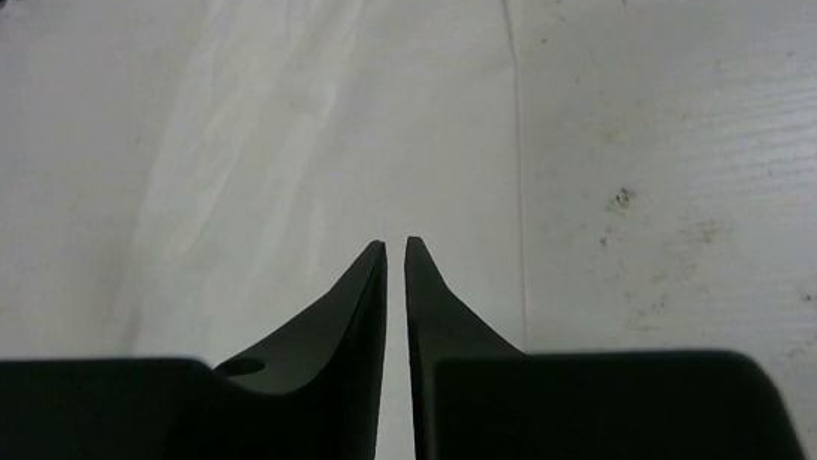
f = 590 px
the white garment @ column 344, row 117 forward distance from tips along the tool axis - 5.6 inches
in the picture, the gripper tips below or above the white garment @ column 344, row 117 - below
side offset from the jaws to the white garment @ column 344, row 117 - left 1.2 inches
